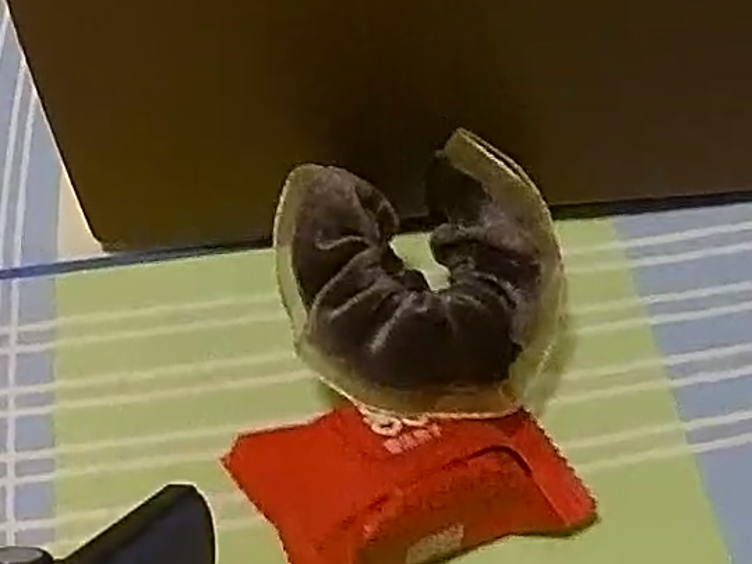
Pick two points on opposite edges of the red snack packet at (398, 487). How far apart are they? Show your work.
Physical size ≈ 6.2 cm
Endpoints: (281, 542), (537, 424)
Apparent size = √((537 - 281)² + (542 - 424)²) = 282 px
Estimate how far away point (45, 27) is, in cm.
19.1
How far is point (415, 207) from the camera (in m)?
0.260
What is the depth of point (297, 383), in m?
0.241
